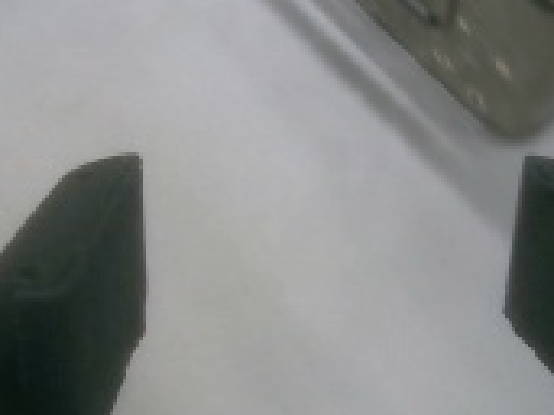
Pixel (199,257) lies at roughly 227 millimetres from the camera.
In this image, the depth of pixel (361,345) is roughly 213 millimetres.
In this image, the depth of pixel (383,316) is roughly 215 millimetres.
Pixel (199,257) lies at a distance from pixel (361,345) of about 57 millimetres.
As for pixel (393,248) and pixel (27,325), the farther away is pixel (393,248).
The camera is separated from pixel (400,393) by 208 millimetres.
